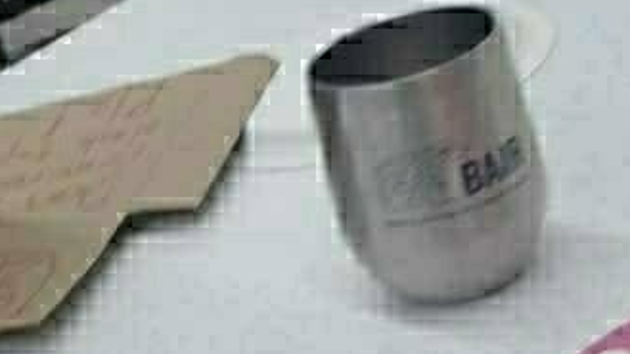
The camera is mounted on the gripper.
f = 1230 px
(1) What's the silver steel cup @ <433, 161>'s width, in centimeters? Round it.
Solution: 8 cm
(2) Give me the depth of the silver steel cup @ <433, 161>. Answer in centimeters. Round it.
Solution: 45 cm
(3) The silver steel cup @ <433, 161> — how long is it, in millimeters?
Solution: 118 mm
